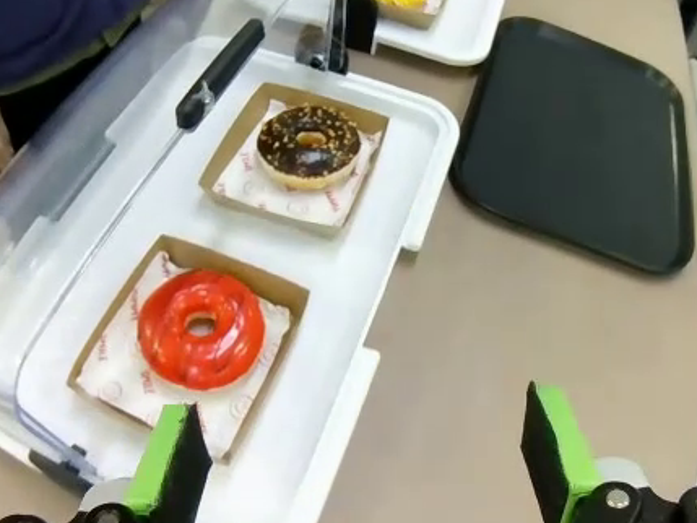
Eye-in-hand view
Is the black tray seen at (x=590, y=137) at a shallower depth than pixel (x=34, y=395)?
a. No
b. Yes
a
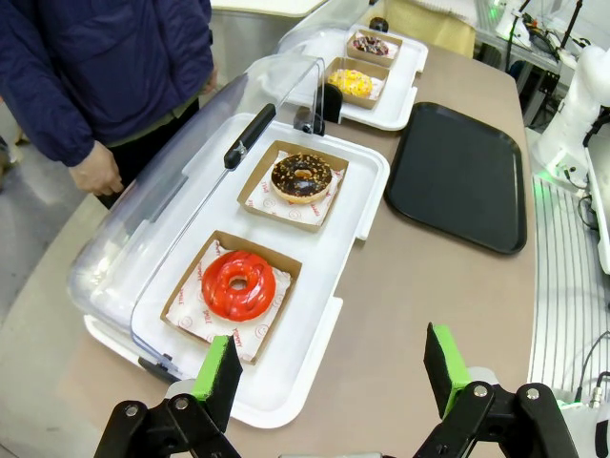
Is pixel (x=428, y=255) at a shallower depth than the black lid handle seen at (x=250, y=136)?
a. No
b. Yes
a
